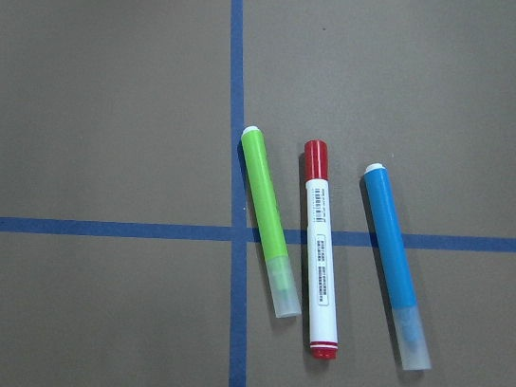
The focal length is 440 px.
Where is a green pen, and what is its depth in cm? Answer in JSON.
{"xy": [283, 286], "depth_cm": 26.7}
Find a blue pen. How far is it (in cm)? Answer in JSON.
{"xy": [405, 310], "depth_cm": 26.1}
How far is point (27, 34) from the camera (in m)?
0.357
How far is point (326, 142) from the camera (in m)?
0.323
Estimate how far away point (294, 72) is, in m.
0.349
